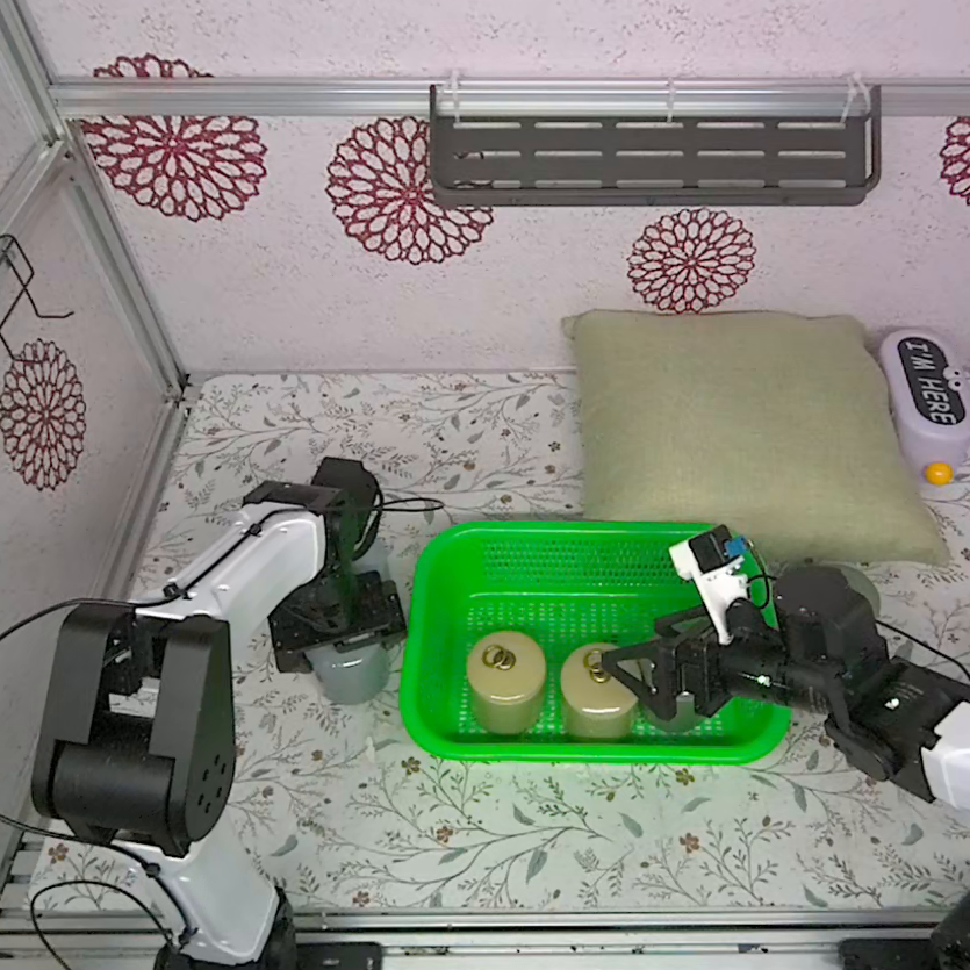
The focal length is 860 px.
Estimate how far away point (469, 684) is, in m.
0.849
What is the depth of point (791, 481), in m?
0.973
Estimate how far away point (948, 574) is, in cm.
103.2
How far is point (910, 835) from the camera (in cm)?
84.2
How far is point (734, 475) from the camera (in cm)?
97.7
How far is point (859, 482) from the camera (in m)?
0.975
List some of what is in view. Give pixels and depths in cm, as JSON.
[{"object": "green linen cushion", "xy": [773, 423], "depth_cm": 100.9}]
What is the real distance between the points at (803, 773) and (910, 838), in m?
0.112
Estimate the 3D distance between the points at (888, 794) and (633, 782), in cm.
25.5
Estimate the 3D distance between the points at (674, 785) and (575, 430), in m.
0.484
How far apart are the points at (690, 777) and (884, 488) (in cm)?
39.0
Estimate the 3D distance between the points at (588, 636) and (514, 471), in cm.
25.9
